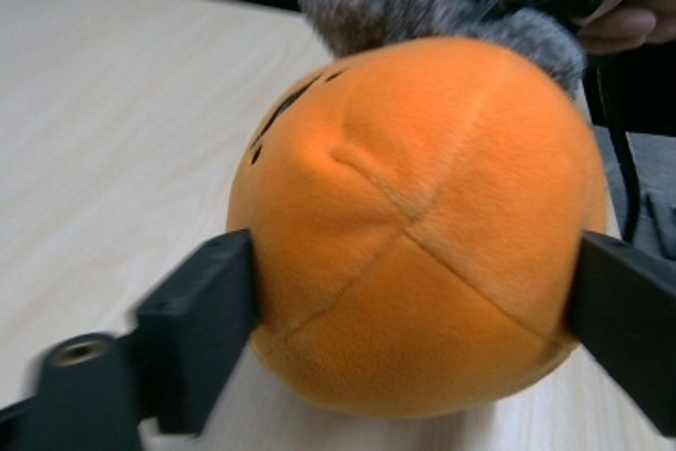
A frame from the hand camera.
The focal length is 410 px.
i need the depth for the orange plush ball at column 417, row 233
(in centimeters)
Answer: 8.3
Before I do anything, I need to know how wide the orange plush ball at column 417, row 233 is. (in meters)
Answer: 0.078
